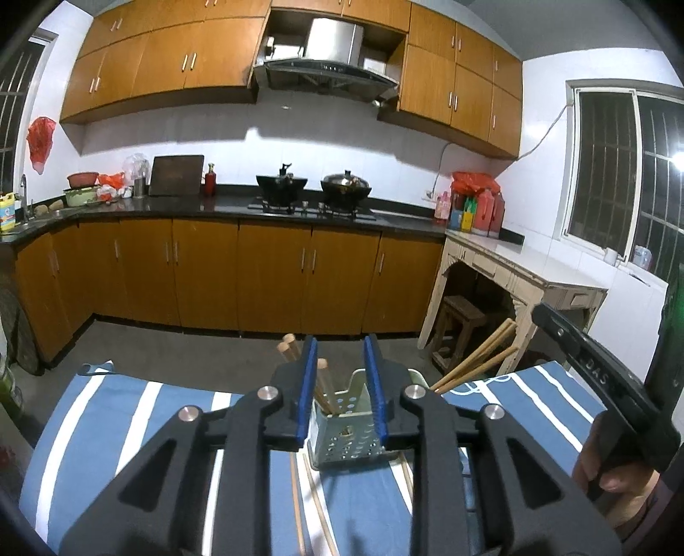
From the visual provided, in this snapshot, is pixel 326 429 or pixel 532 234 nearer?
pixel 326 429

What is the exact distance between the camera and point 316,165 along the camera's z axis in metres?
1.737

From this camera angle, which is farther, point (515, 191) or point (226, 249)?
point (515, 191)

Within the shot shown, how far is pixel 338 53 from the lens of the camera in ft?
3.895

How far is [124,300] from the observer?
1243mm

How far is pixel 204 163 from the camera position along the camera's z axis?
155.4cm

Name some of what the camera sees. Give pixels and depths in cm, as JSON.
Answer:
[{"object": "perforated holder", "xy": [346, 432], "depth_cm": 25.3}, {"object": "cloth", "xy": [314, 500], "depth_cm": 24.4}]

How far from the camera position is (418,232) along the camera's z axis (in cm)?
145.9

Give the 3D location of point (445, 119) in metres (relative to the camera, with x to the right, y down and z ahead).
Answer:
(0.691, -1.063, 1.412)

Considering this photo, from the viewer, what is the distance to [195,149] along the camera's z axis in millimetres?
1500

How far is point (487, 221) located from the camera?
1.742 metres

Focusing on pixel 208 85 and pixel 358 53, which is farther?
pixel 358 53

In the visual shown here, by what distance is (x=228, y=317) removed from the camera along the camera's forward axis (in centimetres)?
144.6

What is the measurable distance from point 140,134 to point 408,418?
2296 millimetres

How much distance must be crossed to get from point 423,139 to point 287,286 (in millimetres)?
1534

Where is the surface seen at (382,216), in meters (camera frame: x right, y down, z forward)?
(0.276, -0.418, 1.699)

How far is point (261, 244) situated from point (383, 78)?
1194 millimetres

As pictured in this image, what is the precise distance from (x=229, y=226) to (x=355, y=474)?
4.069ft
